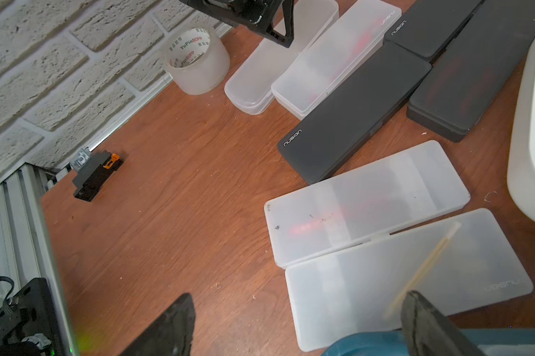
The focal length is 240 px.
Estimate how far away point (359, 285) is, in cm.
22.0
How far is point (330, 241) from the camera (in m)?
0.240
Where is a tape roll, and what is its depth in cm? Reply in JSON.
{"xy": [209, 57], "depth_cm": 36.4}
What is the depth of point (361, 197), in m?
0.247
